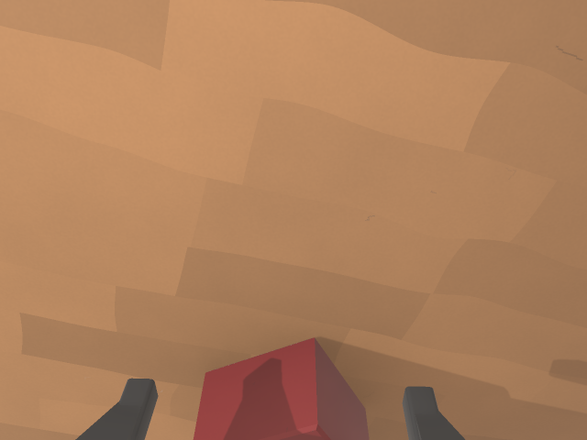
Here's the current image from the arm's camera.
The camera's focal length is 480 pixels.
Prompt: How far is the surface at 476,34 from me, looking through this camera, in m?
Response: 0.105 m

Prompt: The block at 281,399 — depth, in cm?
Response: 14.9 cm

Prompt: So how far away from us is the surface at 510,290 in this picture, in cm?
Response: 15.0 cm

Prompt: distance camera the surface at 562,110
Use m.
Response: 0.115 m

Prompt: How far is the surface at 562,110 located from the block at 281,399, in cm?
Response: 11.1 cm

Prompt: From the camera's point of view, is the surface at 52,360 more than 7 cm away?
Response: Yes

